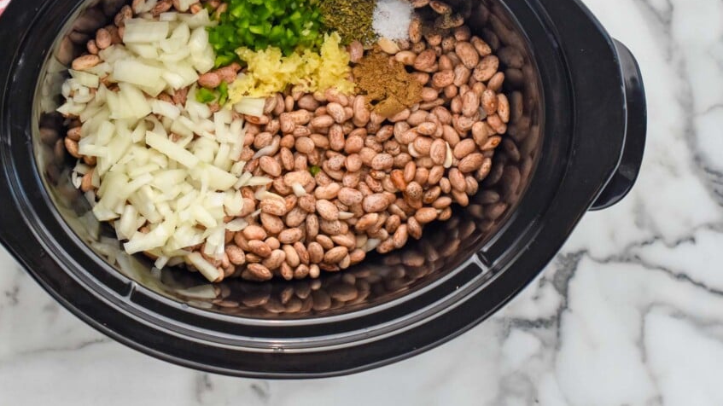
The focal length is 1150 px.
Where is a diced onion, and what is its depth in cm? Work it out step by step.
Pixel: (160, 142)
Endpoints: (144, 2), (178, 262)
Span in the image = sqrt((178 - 144)^2 + (262 - 2)^2) = 262 px
Real span ≈ 16.1 cm
Depth = focal length * real span / span in the image = 1150 * 16.1 / 262 = 70.7 cm
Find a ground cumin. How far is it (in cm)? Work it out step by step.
Pixel: (386, 84)
Endpoints: (359, 62), (412, 105)
Span in the image = sqrt((412 - 359)^2 + (105 - 62)^2) = 68 px
Real span ≈ 4.3 cm
Depth = focal length * real span / span in the image = 1150 * 4.3 / 68 = 72.7 cm
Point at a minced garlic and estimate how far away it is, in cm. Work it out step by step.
Pixel: (293, 70)
Endpoints: (229, 85), (349, 63)
Span in the image = sqrt((349 - 229)^2 + (85 - 63)^2) = 122 px
Real span ≈ 7.6 cm
Depth = focal length * real span / span in the image = 1150 * 7.6 / 122 = 71.6 cm
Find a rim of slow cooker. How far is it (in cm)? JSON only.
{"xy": [14, 130], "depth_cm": 65.0}
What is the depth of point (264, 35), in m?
0.705
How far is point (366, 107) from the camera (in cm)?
72.4
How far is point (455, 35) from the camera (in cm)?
71.3
